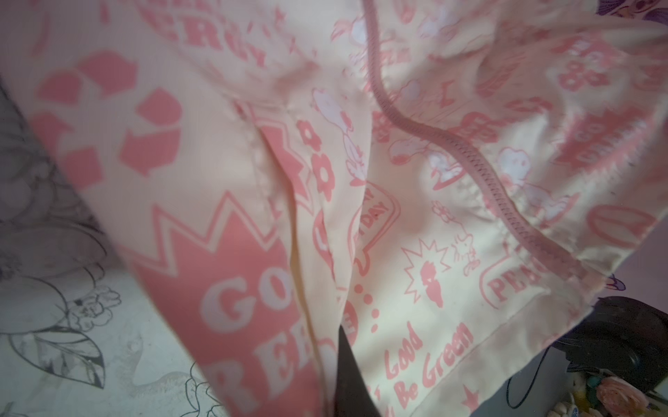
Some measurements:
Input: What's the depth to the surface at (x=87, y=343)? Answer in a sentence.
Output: I'd say 132mm.
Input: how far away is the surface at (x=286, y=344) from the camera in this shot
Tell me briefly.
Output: Maybe 63mm.
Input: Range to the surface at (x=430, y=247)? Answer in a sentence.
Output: The depth is 130mm.
